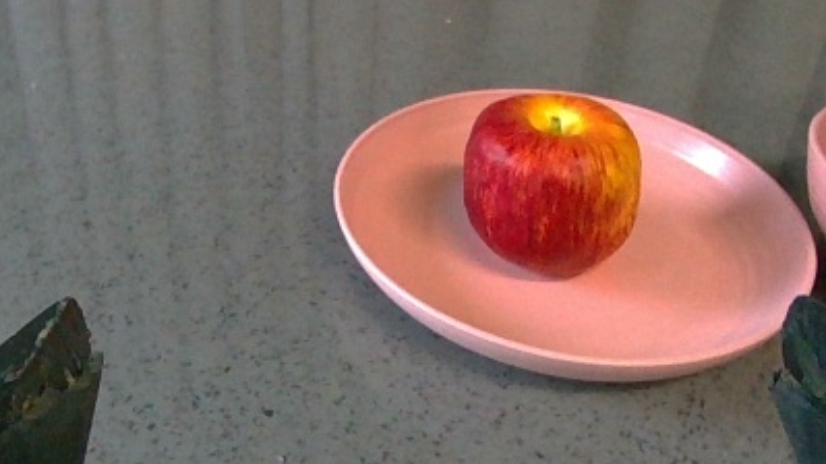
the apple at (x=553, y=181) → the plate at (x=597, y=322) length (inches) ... 2.4
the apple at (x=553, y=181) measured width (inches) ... 2.6
